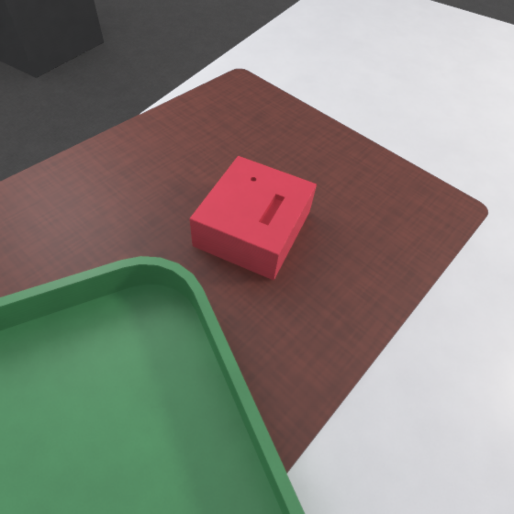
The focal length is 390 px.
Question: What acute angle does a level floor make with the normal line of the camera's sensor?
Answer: 54°

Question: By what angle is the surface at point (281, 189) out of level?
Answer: 1°

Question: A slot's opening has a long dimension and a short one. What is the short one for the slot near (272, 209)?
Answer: 0.4 inches

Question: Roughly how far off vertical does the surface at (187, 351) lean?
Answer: 90°

